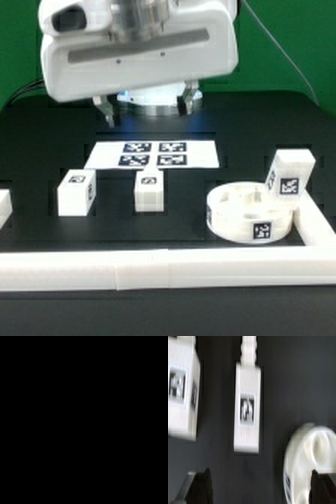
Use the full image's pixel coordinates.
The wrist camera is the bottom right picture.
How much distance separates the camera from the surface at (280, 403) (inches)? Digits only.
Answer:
8.3
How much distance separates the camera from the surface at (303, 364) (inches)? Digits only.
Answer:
8.5
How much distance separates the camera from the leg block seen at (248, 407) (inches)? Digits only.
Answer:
6.7
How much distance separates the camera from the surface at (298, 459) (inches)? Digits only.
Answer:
8.0
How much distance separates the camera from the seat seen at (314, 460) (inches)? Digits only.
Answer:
7.3
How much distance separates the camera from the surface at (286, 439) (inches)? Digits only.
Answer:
8.4
